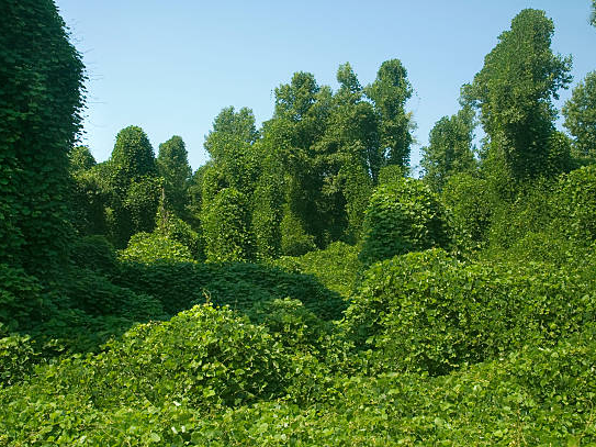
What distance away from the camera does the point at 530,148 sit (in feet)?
58.7

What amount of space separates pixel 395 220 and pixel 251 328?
4.66 metres

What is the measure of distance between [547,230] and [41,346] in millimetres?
14771

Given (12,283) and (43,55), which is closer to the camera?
(12,283)

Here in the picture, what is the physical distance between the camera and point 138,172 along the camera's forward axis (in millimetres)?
20633

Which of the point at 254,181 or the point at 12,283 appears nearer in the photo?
the point at 12,283

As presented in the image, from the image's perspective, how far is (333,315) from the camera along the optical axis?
9.98m

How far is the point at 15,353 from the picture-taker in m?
4.57

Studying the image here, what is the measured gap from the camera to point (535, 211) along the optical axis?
1690 centimetres

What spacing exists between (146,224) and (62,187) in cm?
1403

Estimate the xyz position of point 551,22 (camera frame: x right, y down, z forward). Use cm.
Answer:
(985, -781, 1863)

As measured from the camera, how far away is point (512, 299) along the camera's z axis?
215 inches

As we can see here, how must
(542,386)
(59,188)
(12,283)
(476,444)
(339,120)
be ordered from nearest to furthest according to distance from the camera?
(476,444), (542,386), (12,283), (59,188), (339,120)

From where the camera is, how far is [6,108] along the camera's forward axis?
6.35 metres

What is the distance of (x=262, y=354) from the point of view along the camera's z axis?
476cm

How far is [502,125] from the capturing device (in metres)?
18.0

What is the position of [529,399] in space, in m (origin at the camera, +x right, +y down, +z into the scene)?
(1.69, 1.28, 3.49)

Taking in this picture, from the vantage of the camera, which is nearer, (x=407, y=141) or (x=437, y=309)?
(x=437, y=309)

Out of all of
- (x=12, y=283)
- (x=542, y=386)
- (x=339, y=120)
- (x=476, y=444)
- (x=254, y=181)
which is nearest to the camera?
(x=476, y=444)

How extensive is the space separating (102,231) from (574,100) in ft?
108

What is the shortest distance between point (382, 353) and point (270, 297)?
4.60 metres

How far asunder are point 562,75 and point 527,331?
2100cm

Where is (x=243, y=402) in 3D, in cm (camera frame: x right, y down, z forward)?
(-50, 163, 438)
